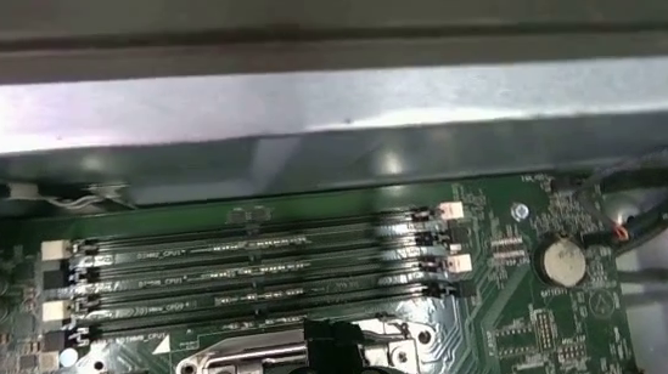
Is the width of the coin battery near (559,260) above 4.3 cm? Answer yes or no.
no
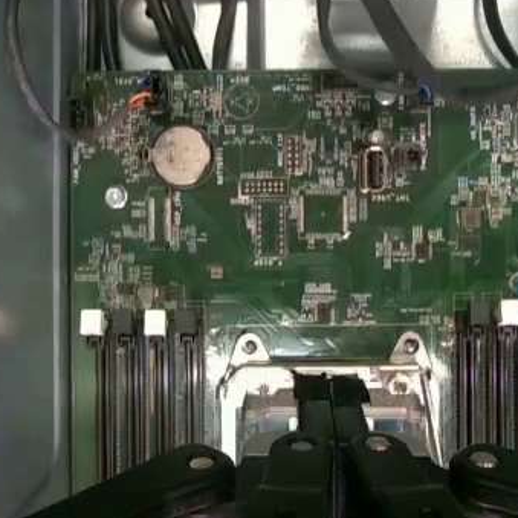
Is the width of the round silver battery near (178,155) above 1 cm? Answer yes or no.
yes
